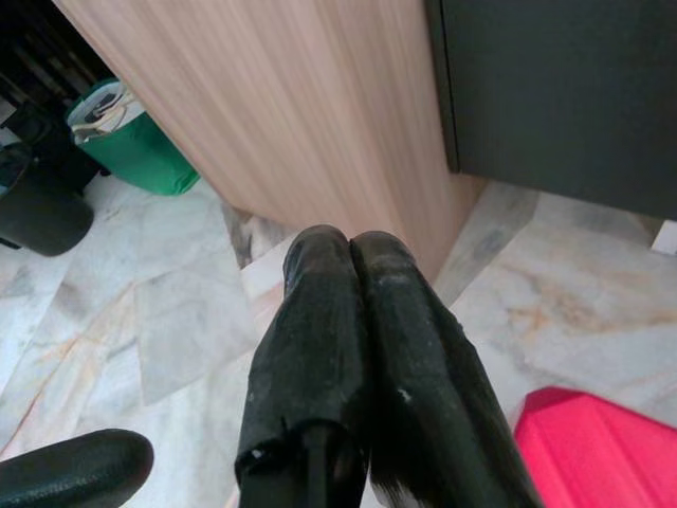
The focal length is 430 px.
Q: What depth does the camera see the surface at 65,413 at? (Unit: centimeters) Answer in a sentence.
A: The surface at 65,413 lies at roughly 100.1 cm from the camera.
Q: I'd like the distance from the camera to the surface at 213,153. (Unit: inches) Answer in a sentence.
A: The camera sees the surface at 213,153 at a depth of 34.4 in.
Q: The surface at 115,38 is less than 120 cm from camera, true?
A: Yep.
